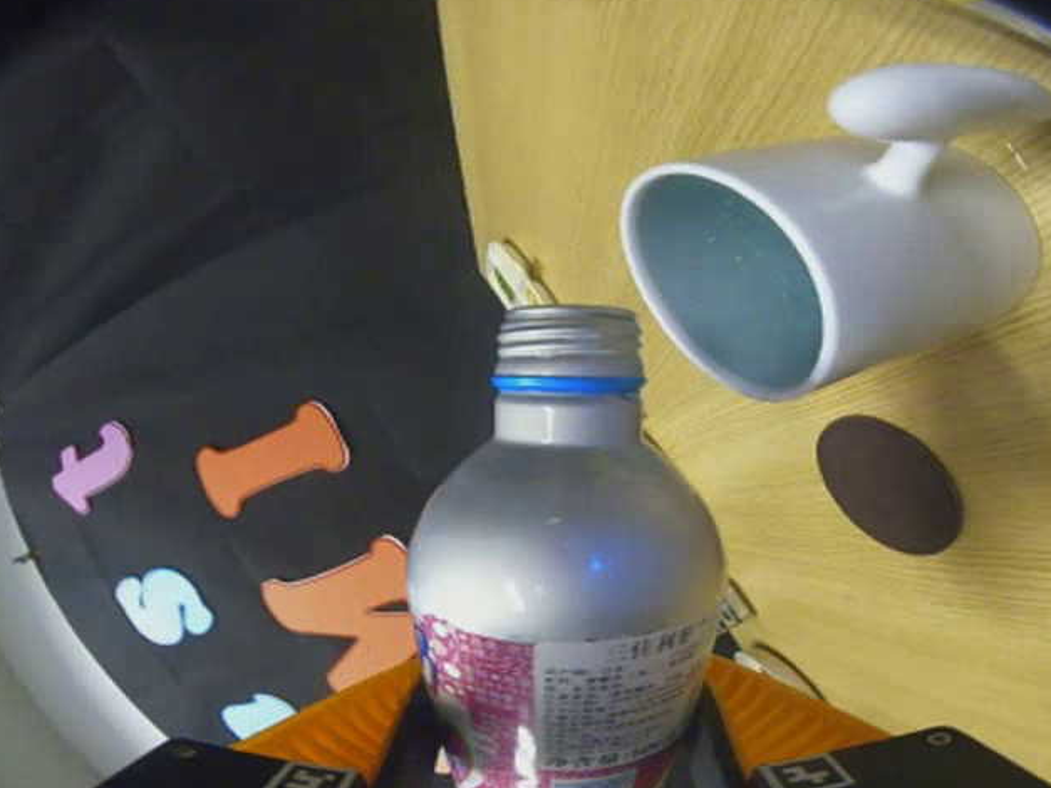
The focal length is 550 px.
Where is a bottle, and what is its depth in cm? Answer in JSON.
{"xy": [562, 542], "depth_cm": 8.7}
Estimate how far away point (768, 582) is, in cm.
38.9
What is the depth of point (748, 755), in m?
0.085
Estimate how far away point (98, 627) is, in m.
0.747
